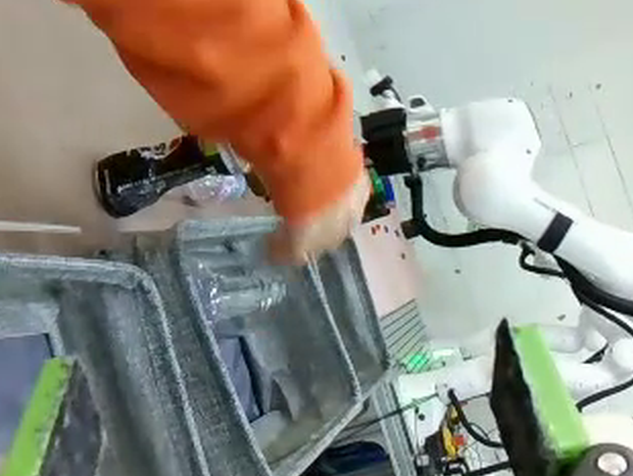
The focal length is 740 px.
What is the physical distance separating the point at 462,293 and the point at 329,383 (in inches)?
104.67

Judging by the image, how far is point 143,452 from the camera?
0.496 m

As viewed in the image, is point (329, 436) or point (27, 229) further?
point (329, 436)

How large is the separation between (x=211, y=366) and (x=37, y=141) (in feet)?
0.727

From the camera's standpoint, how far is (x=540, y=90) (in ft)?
11.379

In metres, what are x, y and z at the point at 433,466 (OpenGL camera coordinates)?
(0.354, -0.683, -2.130)

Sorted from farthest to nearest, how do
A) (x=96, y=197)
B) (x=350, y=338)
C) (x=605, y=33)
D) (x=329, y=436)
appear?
(x=605, y=33) > (x=350, y=338) > (x=329, y=436) > (x=96, y=197)

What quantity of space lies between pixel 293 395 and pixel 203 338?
0.970 ft

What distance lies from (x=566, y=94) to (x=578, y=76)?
11.1cm

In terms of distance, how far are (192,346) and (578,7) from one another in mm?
3405

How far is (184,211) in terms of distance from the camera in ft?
2.568

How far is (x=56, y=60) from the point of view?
0.612 metres

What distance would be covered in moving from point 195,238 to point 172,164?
6.5cm

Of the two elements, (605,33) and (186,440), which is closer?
(186,440)

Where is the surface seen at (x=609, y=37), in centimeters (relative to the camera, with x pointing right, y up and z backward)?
(145.3, 94.7, -336.0)

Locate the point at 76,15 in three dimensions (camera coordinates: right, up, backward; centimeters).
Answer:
(-23.2, 21.4, -67.0)

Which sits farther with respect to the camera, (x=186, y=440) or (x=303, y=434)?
(x=303, y=434)

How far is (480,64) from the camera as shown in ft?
11.672

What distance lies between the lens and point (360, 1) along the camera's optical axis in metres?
3.376

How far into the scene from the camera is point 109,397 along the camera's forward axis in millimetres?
501

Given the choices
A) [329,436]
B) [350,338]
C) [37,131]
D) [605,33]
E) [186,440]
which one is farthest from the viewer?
[605,33]

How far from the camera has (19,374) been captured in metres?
0.448

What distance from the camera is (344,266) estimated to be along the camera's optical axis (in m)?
1.130
